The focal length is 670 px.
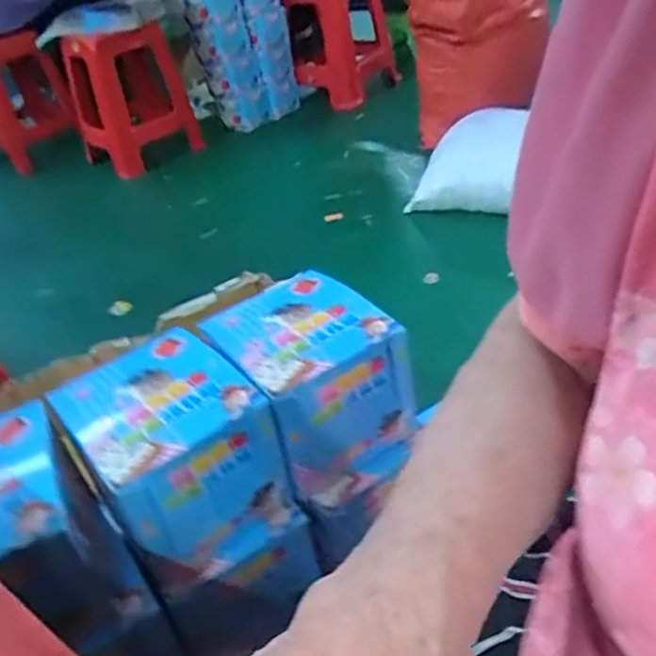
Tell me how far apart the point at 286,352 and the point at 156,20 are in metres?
1.891

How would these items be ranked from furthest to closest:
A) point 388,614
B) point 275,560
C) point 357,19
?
1. point 357,19
2. point 275,560
3. point 388,614

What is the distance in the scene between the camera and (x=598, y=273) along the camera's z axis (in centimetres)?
25.0

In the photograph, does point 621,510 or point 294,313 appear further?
point 294,313

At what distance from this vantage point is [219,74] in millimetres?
2491

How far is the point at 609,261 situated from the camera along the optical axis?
0.805ft

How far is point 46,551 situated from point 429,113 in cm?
192.5

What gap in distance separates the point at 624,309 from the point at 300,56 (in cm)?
248.2

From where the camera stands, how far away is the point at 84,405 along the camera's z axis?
0.596 metres

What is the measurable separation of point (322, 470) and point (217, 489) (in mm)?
108

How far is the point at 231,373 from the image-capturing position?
59.6 cm

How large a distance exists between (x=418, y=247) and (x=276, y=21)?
1.179 metres

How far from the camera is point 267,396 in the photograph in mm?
573

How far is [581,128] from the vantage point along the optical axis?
242 millimetres

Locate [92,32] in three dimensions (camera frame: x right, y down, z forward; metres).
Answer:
(-0.680, -0.855, 1.938)

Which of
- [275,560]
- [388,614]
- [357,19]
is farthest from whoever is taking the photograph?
[357,19]

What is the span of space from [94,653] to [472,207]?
1517 millimetres

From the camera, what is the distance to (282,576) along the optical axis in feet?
2.124

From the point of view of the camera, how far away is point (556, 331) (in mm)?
281

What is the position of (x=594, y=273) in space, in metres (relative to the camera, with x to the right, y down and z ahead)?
(0.100, -0.020, 0.251)

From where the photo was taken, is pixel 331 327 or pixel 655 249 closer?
pixel 655 249

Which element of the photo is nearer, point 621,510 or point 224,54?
point 621,510

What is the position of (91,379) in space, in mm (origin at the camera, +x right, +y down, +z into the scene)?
(-220, 48, 625)
